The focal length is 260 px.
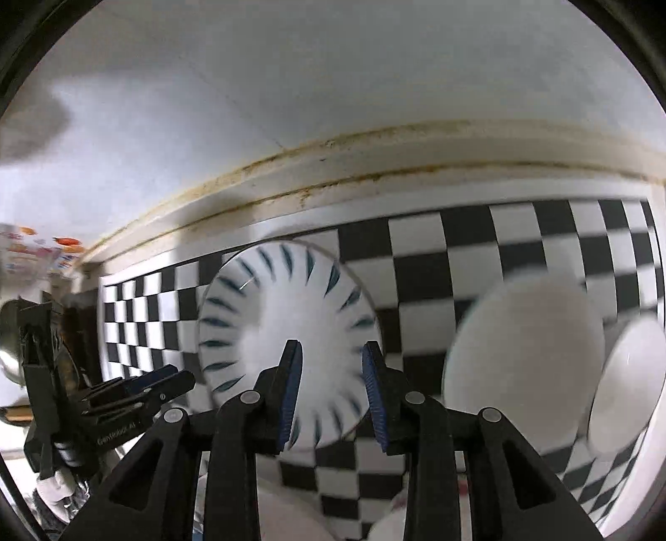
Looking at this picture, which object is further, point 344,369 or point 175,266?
point 175,266

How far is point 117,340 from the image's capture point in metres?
0.32

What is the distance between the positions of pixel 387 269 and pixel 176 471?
0.18m

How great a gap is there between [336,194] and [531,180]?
0.17 meters

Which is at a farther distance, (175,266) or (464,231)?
(175,266)

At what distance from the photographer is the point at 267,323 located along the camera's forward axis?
0.22 m

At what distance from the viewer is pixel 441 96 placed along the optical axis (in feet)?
0.39

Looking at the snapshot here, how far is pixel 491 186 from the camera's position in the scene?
0.17m

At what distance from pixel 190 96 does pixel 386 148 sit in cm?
13.1

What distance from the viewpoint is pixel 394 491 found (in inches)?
6.39

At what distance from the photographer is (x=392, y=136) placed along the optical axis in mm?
158

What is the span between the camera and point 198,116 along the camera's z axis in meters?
0.12

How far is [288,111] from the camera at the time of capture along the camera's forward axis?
13.3 centimetres

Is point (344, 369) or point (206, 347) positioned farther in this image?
point (206, 347)

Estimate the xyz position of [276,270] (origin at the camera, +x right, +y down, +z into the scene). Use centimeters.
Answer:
(-4.8, 0.0, 21.8)

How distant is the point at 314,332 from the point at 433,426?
0.15 metres

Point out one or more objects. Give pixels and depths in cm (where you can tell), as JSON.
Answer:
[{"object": "patterned bowl", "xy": [287, 333]}, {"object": "checkered mat", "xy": [459, 249], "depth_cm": 17.3}]

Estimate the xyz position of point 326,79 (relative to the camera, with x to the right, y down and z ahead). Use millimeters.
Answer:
(-3, -101, 108)
